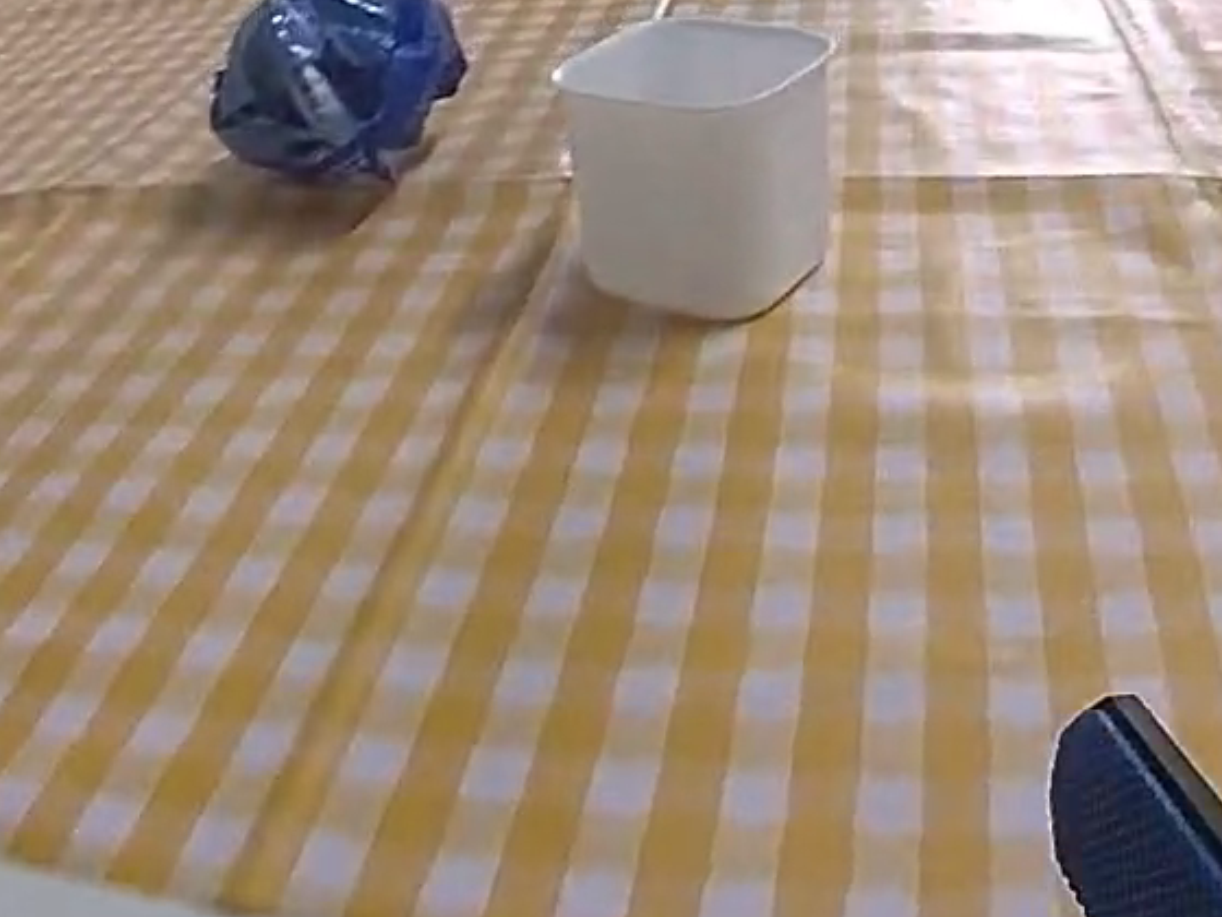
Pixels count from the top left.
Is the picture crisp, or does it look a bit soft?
A bit soft
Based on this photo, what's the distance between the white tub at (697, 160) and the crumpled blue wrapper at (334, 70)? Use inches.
5.4
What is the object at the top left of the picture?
A crumpled, shiny blue plastic bundle
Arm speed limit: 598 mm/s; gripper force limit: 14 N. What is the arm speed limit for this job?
598 mm/s
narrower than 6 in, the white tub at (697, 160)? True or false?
True
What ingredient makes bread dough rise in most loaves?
Yeast
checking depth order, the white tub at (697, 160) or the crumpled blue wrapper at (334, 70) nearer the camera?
white tub
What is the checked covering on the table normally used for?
Protecting and decorating the table
